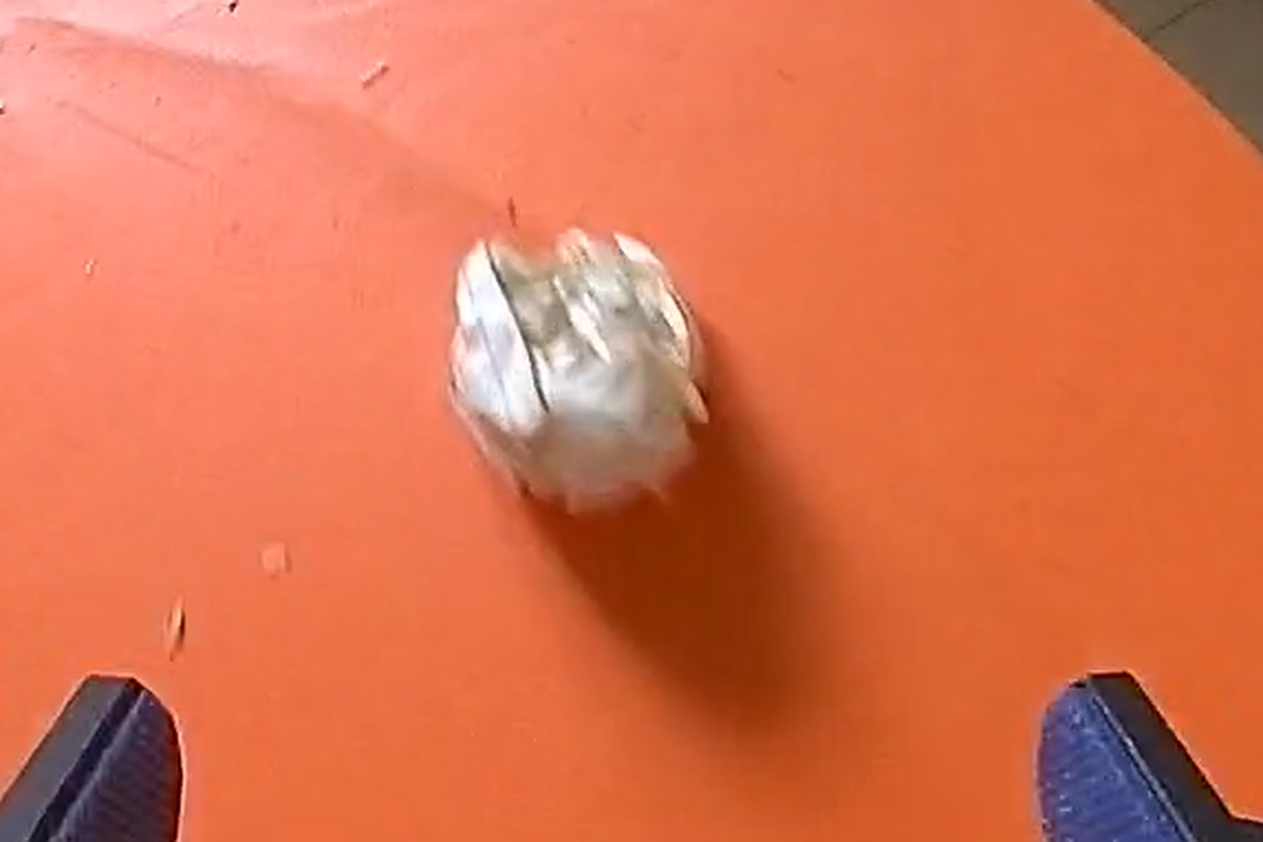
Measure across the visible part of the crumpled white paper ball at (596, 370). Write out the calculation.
Physical size ≈ 3.4 cm
Opposite edges: (450, 379), (703, 364)
Size in the image = √((703 - 450)² + (379 - 364)²) = 253 px
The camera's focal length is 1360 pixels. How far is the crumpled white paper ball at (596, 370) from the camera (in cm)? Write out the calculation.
Distance = focal length · physical size / size in the image = 1360 · 3.4 / 253 = 18.3 cm
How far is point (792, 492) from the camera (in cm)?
19.2
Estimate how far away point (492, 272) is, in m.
0.184
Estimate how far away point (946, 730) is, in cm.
17.4
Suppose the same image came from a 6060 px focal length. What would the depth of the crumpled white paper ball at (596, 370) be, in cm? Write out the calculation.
Distance = focal length · physical size / size in the image = 6060 · 3.4 / 253 = 81.4 cm
